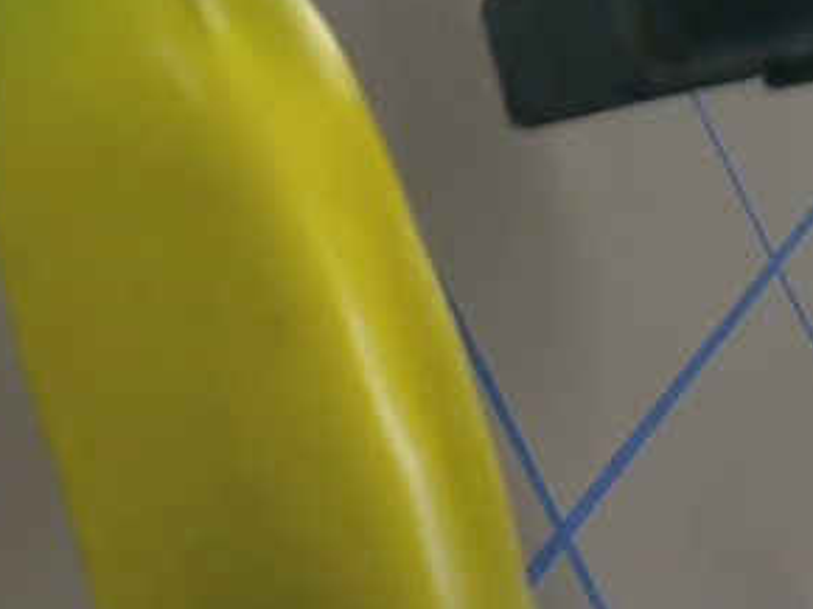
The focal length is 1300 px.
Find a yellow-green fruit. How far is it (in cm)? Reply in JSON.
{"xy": [248, 366], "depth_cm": 11.8}
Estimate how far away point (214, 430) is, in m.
0.12
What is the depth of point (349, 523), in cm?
11.7
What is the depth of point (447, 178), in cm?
73.4
